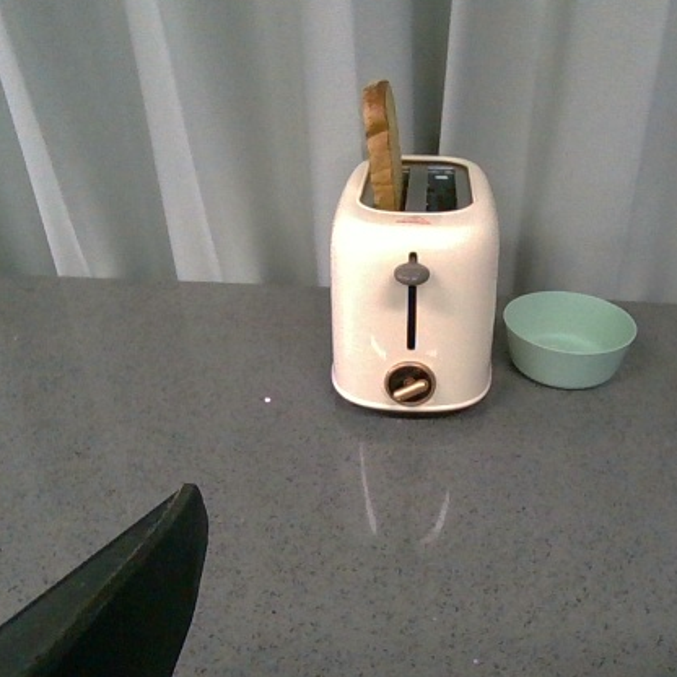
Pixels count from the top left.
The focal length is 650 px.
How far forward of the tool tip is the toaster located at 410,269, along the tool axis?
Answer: About 345 millimeters
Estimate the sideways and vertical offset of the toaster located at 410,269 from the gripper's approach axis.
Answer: Left 2 millimeters, down 91 millimeters
